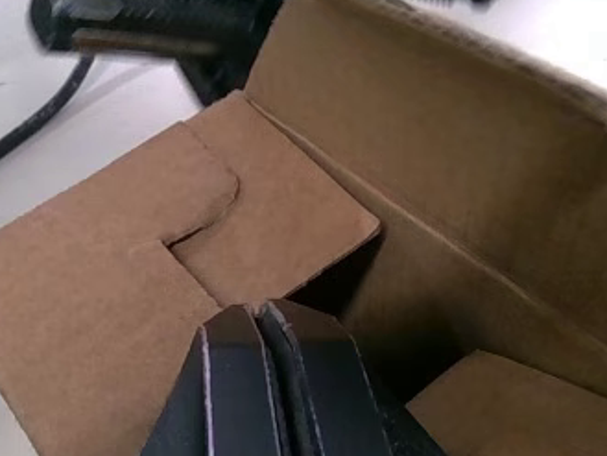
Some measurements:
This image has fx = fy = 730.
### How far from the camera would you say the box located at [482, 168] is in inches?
approximately 3.7 in

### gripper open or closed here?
It looks closed, or very nearly so, with the two fingers together.

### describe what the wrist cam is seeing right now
A brown cardboard box with its flaps open sits on a white surface, with dark gripper fingers reaching in from the bottom of the view. A blurry black object and a black cable are in the background at the upper left.

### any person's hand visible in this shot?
No, there's no hand in view.

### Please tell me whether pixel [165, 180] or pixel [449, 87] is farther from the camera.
pixel [165, 180]

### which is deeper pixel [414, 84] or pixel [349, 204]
pixel [349, 204]

